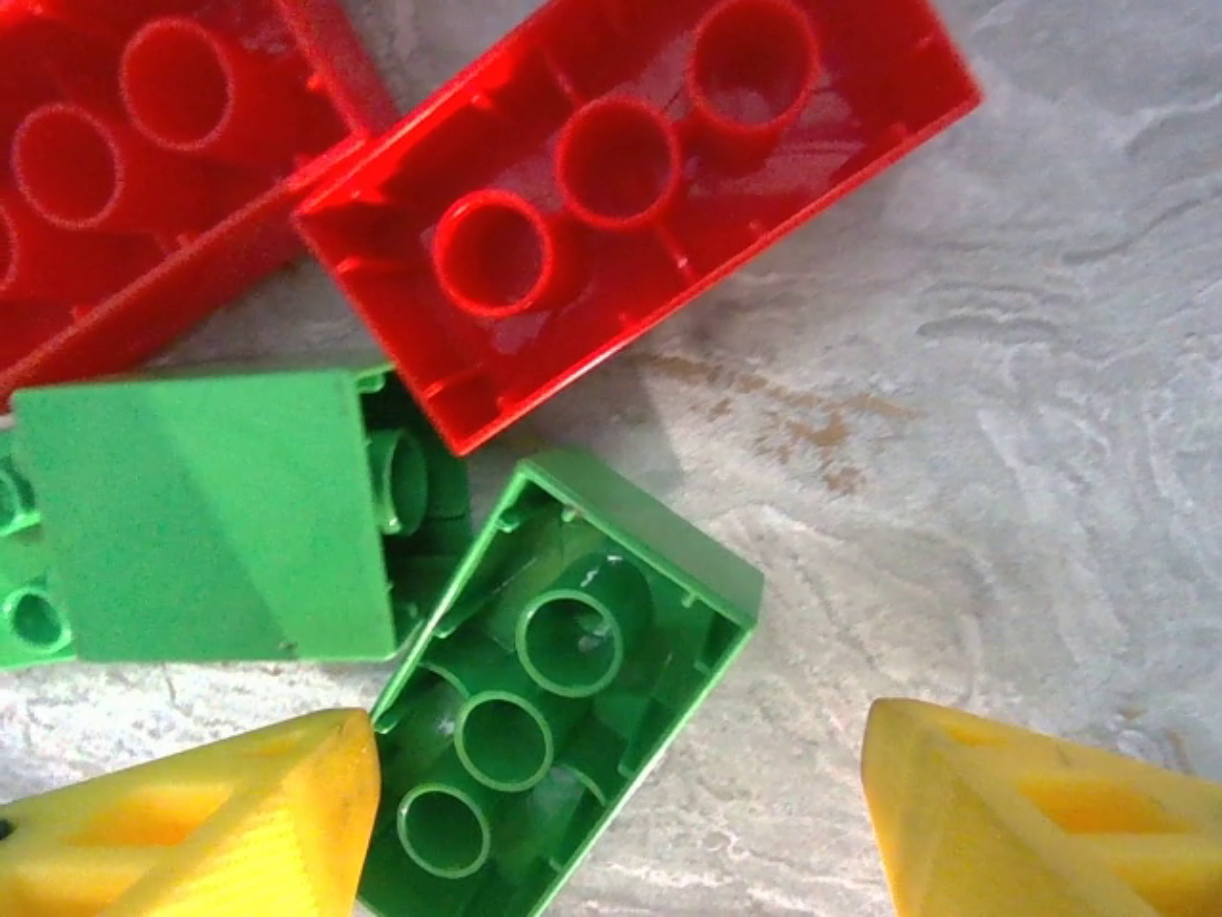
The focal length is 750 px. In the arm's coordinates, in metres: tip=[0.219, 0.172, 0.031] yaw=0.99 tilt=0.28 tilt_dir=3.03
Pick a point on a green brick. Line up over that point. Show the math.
Green brick: at (222, 520)
Spot straight below the gripper: (629, 705)
Offset right in the image ≈ -0.039 m
Offset up in the image ≈ 0.032 m
Image right, in the arm's axes = (cos(yaw), sin(yaw)) = (cos(0.99), sin(0.99)) = (0.549, 0.836)
Image up, in the arm's axes = (-sin(yaw), cos(yaw)) = (-0.836, 0.549)
Move = offset right · image right + offset up · image up = -0.039 · (0.549, 0.836) + 0.032 · (-0.836, 0.549) = (-0.048, -0.015) m
New position = tip + move = (0.219, 0.172) + (-0.048, -0.015) = (0.171, 0.157) m
Length of the move = √((-0.048)² + (-0.015)²) = 0.050 m
Lined up already (within 0.02 m)? 0.050 ≥ 0.02, so no
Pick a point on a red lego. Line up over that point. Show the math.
Red lego: at (634, 144)
Spot straight below the gripper: (629, 705)
Offset right in the image ≈ 0.003 m
Offset up in the image ≈ 0.070 m
Image right, in the arm's axes = (cos(yaw), sin(yaw)) = (cos(0.99), sin(0.99)) = (0.549, 0.836)
Image up, in the arm's axes = (-sin(yaw), cos(yaw)) = (-0.836, 0.549)
Move = offset right · image right + offset up · image up = 0.003 · (0.549, 0.836) + 0.070 · (-0.836, 0.549) = (-0.057, 0.041) m
New position = tip + move = (0.219, 0.172) + (-0.057, 0.041) = (0.162, 0.213) m
Length of the move = √((-0.057)² + 0.041²) = 0.070 m
Lined up already (within 0.02 m)? 0.070 ≥ 0.02, so no
